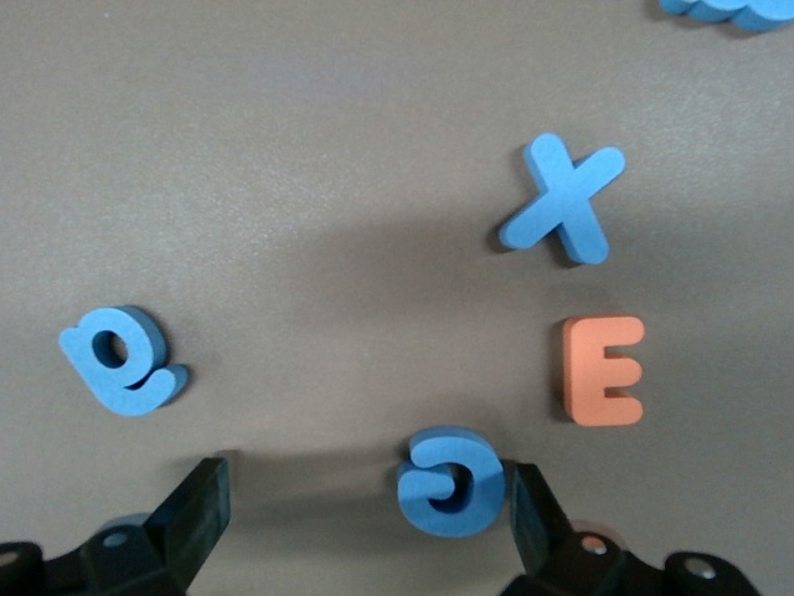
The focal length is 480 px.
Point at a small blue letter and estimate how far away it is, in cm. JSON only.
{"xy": [108, 375], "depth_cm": 13.8}
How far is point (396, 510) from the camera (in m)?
0.150
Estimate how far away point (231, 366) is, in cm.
14.5
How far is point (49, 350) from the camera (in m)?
0.145
